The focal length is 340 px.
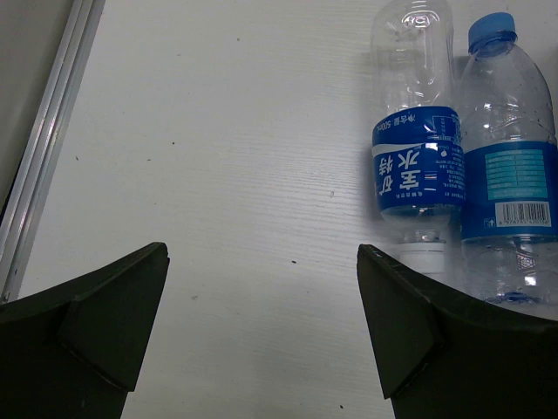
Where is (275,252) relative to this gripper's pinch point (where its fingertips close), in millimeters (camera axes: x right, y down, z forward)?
(8, 16, 133)

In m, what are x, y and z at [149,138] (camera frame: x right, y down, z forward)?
(-0.114, -0.069, 0.316)

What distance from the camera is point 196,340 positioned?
27.5 centimetres

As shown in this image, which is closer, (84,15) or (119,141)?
(119,141)

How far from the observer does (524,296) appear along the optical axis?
0.217 metres

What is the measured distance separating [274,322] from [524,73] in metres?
0.262

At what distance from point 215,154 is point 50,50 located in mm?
253

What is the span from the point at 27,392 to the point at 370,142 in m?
0.280

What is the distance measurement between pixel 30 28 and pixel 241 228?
1.046 ft

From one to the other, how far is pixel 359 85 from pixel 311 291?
0.612 ft

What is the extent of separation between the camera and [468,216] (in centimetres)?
23.5

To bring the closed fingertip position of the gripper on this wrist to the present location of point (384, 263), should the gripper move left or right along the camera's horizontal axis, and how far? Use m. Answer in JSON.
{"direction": "right", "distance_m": 0.044}

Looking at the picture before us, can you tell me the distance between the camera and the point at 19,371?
6.4 cm

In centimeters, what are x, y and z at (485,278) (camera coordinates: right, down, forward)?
(14.3, 4.4, 22.7)

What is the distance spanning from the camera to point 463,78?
0.890 feet

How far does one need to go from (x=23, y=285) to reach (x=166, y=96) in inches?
8.44

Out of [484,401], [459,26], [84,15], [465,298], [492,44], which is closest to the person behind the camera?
[484,401]

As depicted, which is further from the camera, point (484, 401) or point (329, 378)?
point (329, 378)

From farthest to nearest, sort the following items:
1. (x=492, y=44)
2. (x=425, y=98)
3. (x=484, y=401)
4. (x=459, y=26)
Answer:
(x=459, y=26), (x=492, y=44), (x=425, y=98), (x=484, y=401)

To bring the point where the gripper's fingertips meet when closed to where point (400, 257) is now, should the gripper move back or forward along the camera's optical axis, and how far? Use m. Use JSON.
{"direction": "forward", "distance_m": 0.097}

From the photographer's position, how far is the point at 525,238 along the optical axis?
0.213 m

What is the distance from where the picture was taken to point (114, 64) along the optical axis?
1.104ft

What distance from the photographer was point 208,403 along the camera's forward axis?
26.4cm

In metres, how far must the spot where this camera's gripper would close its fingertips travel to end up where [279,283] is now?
0.134

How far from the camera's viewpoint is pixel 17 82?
14.01 inches

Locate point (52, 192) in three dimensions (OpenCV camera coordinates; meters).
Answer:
(-0.205, -0.019, 0.316)

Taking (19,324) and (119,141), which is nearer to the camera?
(19,324)
